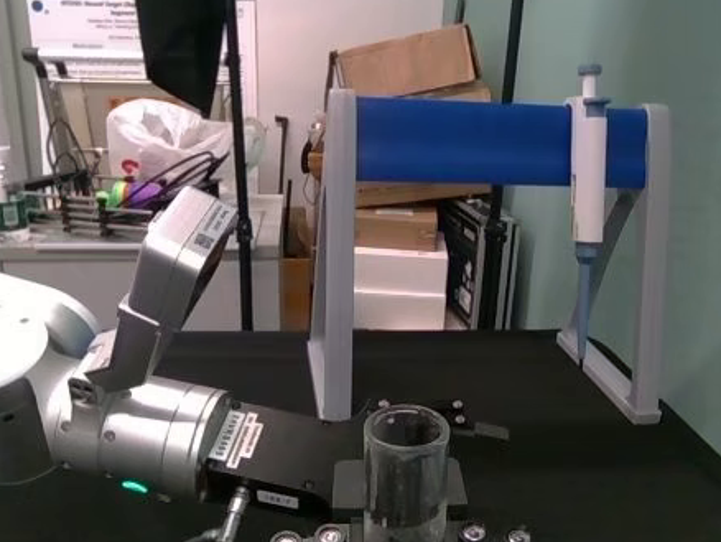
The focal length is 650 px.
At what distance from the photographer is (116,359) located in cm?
28.7

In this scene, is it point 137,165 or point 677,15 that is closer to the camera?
point 677,15

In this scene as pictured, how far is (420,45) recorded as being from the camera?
1.703 meters

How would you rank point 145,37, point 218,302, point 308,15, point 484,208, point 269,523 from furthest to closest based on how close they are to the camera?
1. point 308,15
2. point 484,208
3. point 218,302
4. point 145,37
5. point 269,523

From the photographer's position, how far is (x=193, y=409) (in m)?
0.324

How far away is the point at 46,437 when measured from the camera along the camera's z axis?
32.5 centimetres

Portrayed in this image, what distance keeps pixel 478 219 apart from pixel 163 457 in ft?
4.615

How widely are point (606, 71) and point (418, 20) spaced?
1.459 m

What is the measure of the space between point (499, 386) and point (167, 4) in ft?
2.606

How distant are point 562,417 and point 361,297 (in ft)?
3.932

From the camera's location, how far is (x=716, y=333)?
0.964 metres

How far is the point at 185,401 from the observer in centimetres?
32.7

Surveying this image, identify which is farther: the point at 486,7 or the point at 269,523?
the point at 486,7

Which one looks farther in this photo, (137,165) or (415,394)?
(137,165)

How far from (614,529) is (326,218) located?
1.016 feet

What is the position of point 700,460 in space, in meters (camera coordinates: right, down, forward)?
(0.279, 0.156, 0.535)

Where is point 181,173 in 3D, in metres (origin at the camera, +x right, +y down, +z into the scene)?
(-0.364, -0.198, 1.314)

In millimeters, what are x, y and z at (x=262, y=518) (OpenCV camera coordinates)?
(-67, 169, 447)

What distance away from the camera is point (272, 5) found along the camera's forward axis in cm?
250.7

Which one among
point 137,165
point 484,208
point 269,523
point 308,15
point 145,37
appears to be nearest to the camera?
point 269,523

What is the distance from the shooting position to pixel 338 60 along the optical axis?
1.730 m

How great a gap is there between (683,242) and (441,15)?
1.836 m

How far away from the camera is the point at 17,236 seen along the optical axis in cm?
122.4
